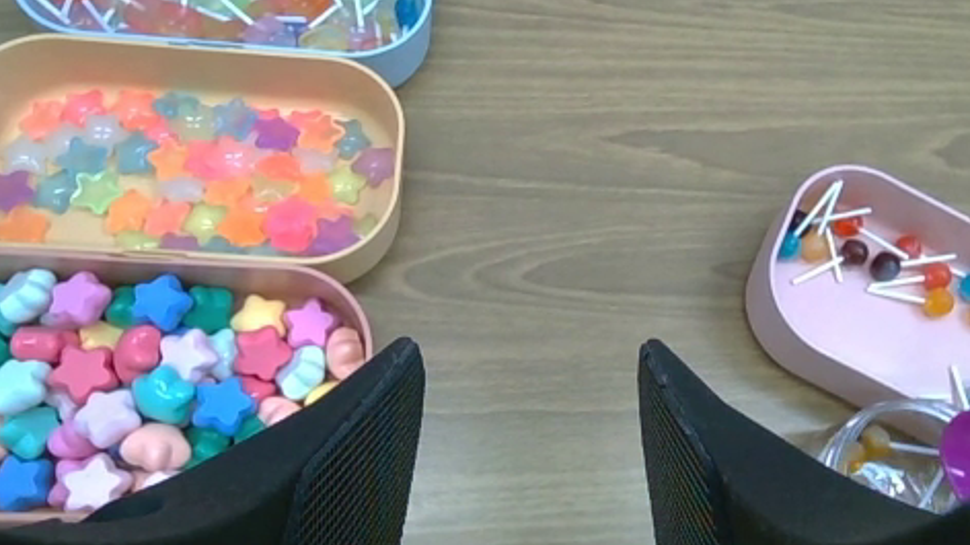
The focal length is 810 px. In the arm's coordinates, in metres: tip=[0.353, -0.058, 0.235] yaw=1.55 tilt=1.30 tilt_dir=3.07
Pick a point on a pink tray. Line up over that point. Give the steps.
Pink tray: pixel (868, 348)
Spot straight below the gripper: (470, 507)
Gap right in the image: about 0.193 m
Gap up in the image: about 0.077 m
Image right, in the arm's axes = (cos(yaw), sin(yaw)) = (cos(1.55), sin(1.55)) = (0.021, 1.000)
Image up, in the arm's axes = (-sin(yaw), cos(yaw)) = (-1.000, 0.021)
Move = gap right * image right + gap up * image up = 0.193 * (0.021, 1.000) + 0.077 * (-1.000, 0.021) = (-0.073, 0.195) m
Target = tip + move = (0.353, -0.058) + (-0.073, 0.195) = (0.280, 0.137) m
Distance to move = sqrt((-0.073)^2 + 0.195^2) = 0.208 m
Already lined up (within 0.02 m)? 0.208 >= 0.02, so no
